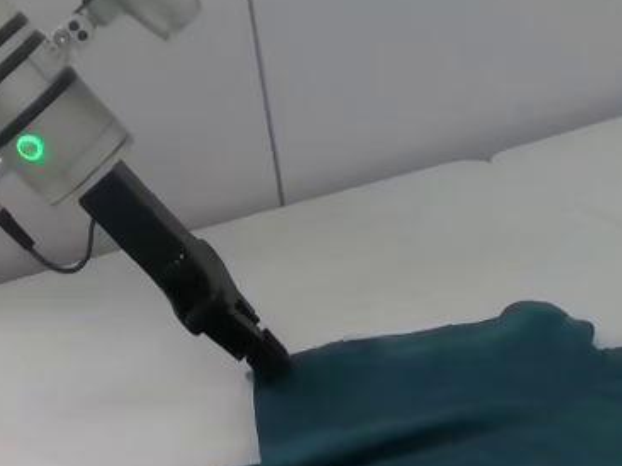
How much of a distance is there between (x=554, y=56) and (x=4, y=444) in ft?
1.888

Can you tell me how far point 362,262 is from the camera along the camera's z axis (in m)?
0.725

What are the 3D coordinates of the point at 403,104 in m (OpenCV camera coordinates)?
(0.078, -0.108, 0.874)

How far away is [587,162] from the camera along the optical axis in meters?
0.844

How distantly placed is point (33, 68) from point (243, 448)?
221 mm

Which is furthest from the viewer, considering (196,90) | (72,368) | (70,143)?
(196,90)

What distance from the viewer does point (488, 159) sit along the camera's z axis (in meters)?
0.922

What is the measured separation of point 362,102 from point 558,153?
16.8 cm

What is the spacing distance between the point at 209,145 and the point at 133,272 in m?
0.126

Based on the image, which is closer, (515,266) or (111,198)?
(111,198)

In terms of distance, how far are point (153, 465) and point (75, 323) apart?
200 mm

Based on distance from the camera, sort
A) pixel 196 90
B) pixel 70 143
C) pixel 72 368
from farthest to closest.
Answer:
pixel 196 90
pixel 72 368
pixel 70 143

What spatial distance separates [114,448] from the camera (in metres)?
0.554

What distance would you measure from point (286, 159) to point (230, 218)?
6.8cm

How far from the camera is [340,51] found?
83.6 cm

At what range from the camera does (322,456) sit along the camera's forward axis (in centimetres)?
49.8

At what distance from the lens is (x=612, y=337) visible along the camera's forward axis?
1.914ft

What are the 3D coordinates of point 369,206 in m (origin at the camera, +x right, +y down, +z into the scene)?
(0.047, -0.021, 0.825)

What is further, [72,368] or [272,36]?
[272,36]

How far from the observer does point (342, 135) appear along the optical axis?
865 millimetres

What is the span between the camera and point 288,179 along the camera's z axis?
33.95 inches

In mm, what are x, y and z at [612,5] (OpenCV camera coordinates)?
(257, -194, 908)
